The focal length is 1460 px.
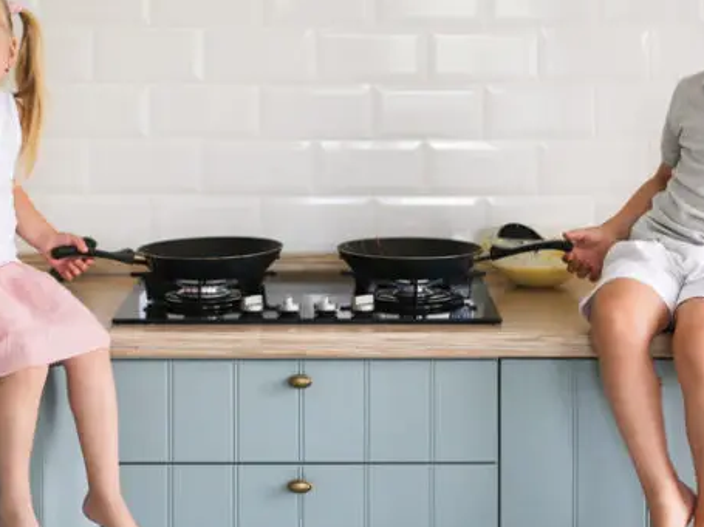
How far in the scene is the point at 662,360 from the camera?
238 centimetres

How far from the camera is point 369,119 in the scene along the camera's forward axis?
304cm

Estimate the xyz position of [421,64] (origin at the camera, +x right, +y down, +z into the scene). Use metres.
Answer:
(0.14, -0.41, 3.02)

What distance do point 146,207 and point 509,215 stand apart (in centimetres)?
76

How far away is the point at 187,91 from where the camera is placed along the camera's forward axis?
3.02 meters

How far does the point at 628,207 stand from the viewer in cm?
275

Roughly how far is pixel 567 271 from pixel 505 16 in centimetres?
58

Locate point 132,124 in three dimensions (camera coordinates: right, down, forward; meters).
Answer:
(-0.46, -0.29, 3.03)

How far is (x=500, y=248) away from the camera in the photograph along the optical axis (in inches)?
108

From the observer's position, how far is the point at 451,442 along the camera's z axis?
97.0 inches

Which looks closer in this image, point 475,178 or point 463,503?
point 463,503

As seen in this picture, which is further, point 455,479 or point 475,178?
point 475,178

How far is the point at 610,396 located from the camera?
2.32 meters

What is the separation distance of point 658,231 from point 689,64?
58cm

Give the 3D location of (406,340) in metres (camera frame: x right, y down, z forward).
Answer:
(0.09, 0.13, 2.42)

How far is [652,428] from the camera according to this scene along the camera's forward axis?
2293 mm

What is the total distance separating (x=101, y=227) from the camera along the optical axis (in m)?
3.06

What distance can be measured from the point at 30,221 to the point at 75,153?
399 millimetres

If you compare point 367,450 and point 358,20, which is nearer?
point 367,450

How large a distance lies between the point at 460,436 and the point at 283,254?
75 centimetres

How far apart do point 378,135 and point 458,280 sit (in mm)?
508
